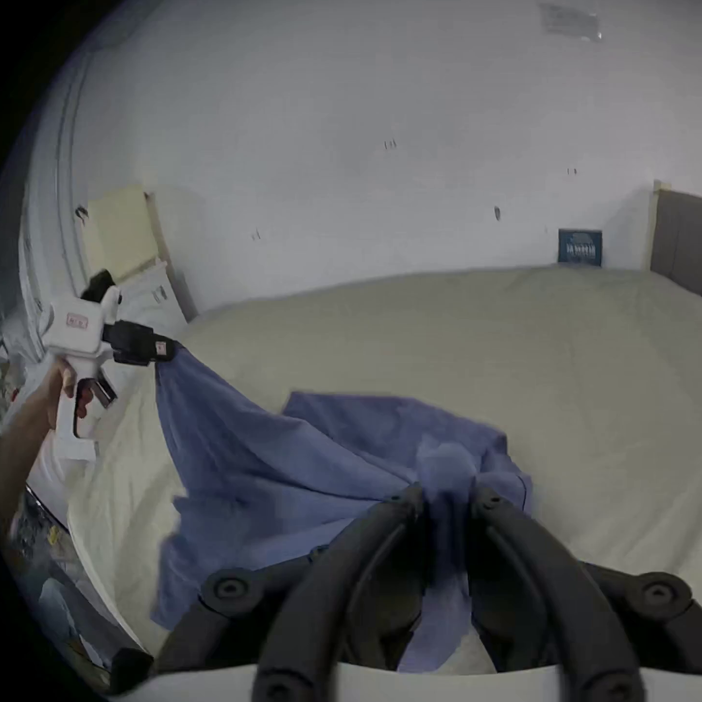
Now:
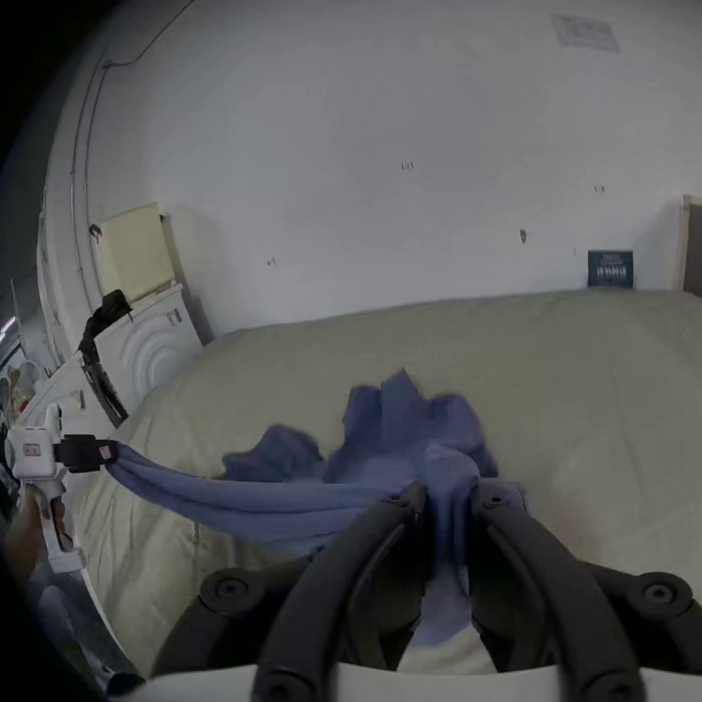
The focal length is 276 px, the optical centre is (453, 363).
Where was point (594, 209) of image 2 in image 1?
[566, 191]
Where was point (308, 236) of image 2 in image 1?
[292, 212]
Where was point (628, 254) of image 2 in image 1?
[598, 234]
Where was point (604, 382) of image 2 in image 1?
[561, 341]
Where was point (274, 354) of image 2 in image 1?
[261, 324]
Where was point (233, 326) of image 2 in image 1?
[217, 301]
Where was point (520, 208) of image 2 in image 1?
[495, 188]
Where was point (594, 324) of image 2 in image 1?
[558, 295]
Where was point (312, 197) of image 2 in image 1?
[297, 174]
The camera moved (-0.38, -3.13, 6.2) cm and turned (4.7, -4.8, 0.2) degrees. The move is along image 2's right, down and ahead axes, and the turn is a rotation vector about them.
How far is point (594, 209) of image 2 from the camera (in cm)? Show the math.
In image 1: (566, 191)
Lens distortion: too large to triangulate
Estimated depth ≈ 73.2 cm
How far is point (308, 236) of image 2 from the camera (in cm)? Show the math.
In image 1: (292, 212)
Lens distortion: too large to triangulate
Estimated depth ≈ 86.0 cm
